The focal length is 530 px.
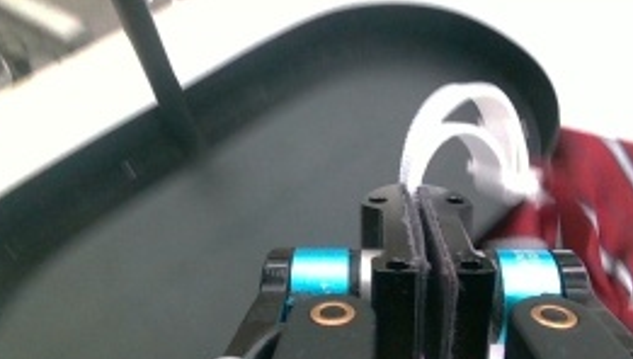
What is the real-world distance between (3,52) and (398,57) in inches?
60.24

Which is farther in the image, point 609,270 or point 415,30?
point 415,30

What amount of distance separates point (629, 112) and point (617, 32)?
66 mm

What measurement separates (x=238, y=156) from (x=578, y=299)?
0.213 m

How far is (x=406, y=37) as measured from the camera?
293mm

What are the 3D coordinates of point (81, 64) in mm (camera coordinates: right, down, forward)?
(-146, -72, 346)

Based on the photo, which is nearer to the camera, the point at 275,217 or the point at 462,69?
the point at 275,217

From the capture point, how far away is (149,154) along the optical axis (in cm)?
26.9

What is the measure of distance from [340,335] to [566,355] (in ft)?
0.090

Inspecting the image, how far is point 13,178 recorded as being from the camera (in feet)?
0.955

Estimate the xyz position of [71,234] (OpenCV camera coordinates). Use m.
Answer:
(-0.113, 0.026, 0.254)

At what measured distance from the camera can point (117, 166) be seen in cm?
26.3

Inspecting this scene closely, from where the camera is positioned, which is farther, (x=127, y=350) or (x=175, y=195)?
(x=175, y=195)

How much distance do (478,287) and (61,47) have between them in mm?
1621

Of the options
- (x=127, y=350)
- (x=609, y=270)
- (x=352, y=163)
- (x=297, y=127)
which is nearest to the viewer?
(x=609, y=270)

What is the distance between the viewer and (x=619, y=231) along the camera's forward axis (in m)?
0.207

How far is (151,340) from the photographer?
8.48 inches

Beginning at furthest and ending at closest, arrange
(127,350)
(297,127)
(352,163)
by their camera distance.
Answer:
(297,127)
(352,163)
(127,350)

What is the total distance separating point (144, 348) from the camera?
0.701 feet

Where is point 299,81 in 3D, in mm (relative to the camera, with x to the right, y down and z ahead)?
(-9, -54, 297)

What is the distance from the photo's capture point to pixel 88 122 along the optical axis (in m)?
0.312

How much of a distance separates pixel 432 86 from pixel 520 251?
0.210 m

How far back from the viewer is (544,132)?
0.775 ft
